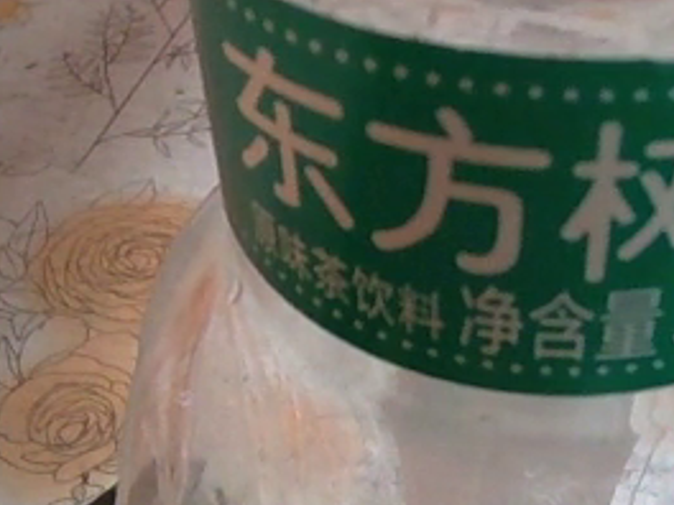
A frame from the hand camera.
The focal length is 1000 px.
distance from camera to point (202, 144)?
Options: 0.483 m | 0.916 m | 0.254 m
0.254 m
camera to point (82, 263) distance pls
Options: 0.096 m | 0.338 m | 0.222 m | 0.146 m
0.222 m
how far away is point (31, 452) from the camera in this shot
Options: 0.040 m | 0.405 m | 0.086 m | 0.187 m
0.187 m
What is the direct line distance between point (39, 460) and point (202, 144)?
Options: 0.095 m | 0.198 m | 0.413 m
0.095 m
